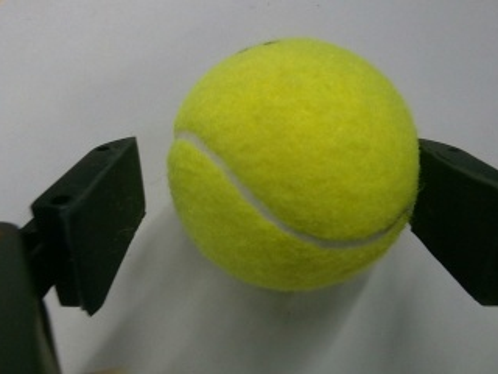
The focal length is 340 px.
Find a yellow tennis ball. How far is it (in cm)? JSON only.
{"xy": [294, 164], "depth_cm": 6.3}
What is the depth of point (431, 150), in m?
0.09
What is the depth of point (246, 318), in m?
0.11
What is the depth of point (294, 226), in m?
0.07
